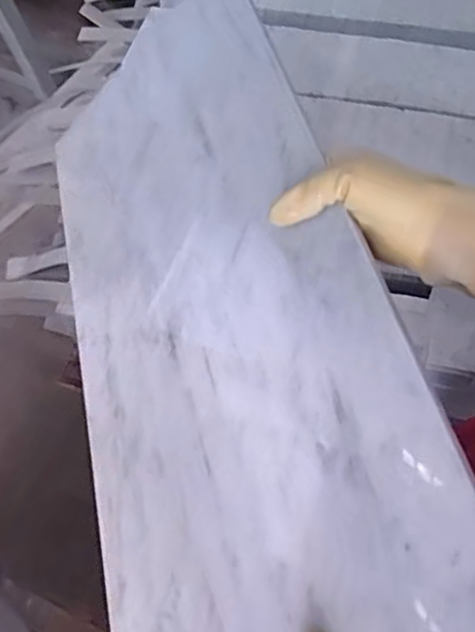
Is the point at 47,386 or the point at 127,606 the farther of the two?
the point at 47,386

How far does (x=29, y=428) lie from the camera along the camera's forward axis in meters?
1.382

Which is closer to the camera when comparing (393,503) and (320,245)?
(393,503)

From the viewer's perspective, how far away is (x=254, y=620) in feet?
1.259

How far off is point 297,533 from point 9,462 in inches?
43.94

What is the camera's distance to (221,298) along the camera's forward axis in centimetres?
46.4

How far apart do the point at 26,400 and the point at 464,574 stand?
126.6 centimetres

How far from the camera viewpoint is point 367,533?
339mm

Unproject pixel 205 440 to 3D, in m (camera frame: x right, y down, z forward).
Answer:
(-0.020, 0.087, 0.447)

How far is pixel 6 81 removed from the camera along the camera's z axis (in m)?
2.010

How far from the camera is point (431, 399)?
0.325 m

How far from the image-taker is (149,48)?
65.2 cm

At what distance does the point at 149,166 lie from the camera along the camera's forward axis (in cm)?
56.6

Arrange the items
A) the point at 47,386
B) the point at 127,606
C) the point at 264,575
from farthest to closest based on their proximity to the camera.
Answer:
1. the point at 47,386
2. the point at 127,606
3. the point at 264,575

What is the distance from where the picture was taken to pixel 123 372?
53.2cm

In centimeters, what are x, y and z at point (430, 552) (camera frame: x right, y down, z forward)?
(9.9, 11.9, 30.9)

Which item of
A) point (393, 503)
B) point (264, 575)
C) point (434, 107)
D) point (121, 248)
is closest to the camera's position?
point (393, 503)

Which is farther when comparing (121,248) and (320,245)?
(121,248)

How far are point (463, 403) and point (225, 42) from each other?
0.706 m

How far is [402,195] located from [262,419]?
0.175m

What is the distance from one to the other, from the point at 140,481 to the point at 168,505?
1.50 inches

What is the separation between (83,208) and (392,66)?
654 mm

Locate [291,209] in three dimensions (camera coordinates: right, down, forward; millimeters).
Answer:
(38, -75, 406)
